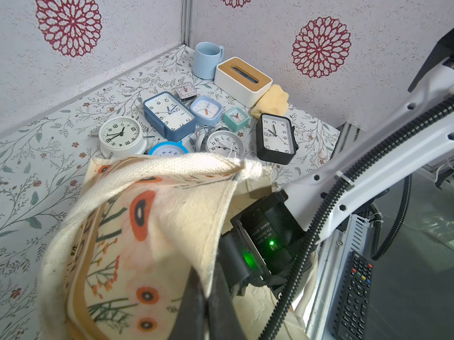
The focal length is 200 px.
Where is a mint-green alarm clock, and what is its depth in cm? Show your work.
Location: (235, 118)
Opposite edges: (228, 111), (244, 126)
Apparent span = sqrt((244 - 228)^2 + (126 - 111)^2) = 22 px
Actual span ≈ 6.8 cm
Depth = focal length * actual span / apparent span = 200 * 6.8 / 22 = 61.8 cm
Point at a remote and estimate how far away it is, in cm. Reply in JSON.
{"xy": [354, 306], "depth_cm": 37.4}
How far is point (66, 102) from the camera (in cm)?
57.5
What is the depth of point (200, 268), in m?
0.080
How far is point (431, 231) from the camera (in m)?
0.511
